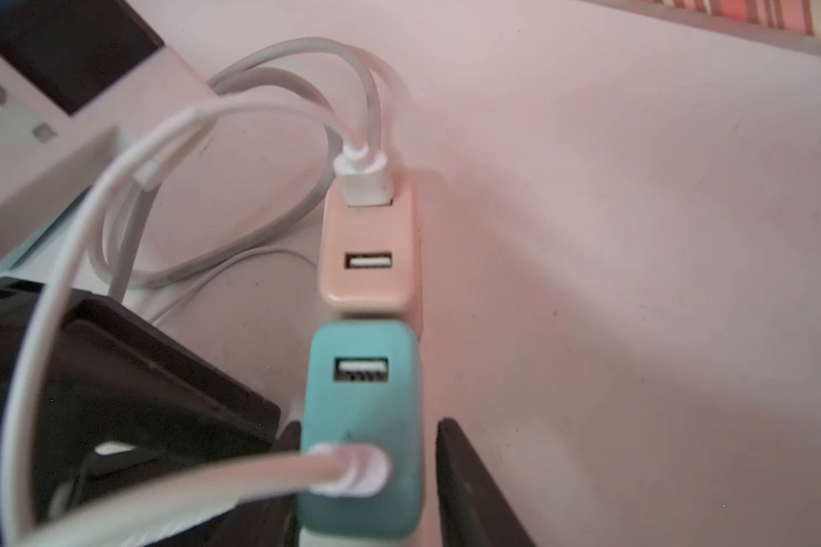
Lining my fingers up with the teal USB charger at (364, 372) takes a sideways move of 0.3 cm to the left.
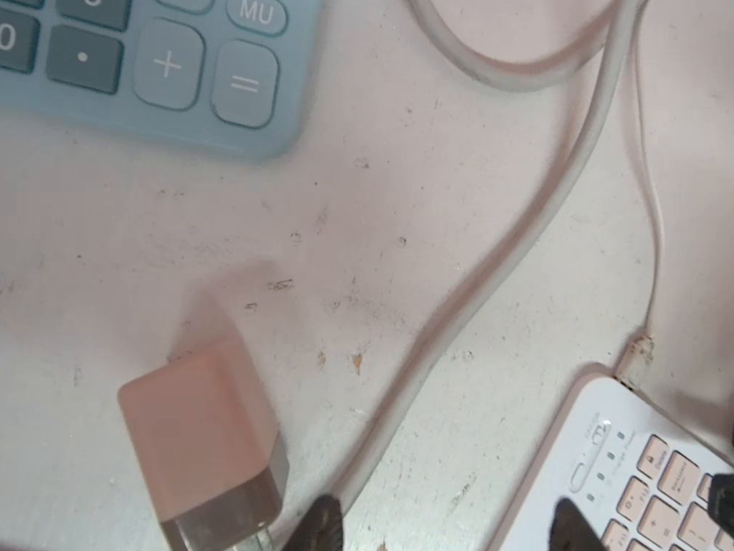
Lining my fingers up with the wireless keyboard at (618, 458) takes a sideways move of 6.9 cm to the right.
